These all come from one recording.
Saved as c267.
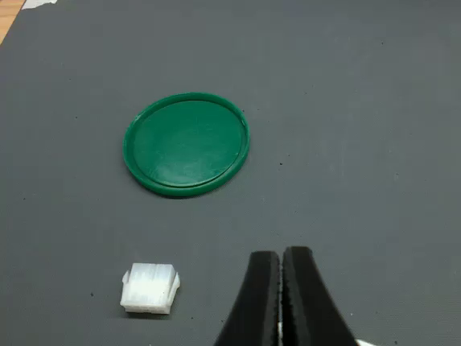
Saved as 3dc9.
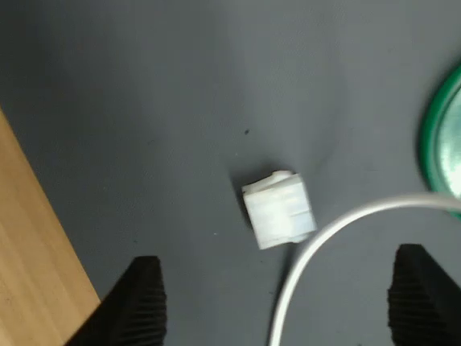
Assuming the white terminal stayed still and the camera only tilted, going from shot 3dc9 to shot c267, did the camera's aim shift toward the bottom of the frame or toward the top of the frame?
toward the top of the frame
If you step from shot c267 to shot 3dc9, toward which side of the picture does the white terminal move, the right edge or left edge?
right edge
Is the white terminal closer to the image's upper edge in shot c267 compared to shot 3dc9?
no
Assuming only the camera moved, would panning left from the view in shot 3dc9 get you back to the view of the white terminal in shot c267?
no
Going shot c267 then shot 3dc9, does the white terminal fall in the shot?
no
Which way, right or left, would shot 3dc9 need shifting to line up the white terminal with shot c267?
left
